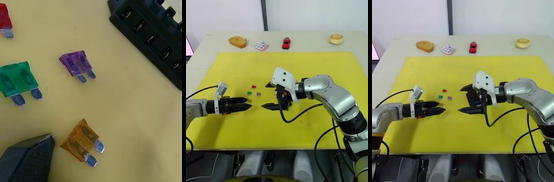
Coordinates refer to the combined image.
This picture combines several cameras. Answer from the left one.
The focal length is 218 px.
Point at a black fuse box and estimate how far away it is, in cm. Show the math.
Position in the image: (158, 38)
Endpoints: (140, 51), (173, 18)
Span in the image = √((173 - 140)² + (51 - 18)²) = 47 px
Real span ≈ 4.0 cm
Depth = focal length × real span / span in the image = 218 × 4.0 / 47 = 18.6 cm
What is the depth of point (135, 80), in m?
0.17
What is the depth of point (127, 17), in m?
0.19
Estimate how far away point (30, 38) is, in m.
0.12
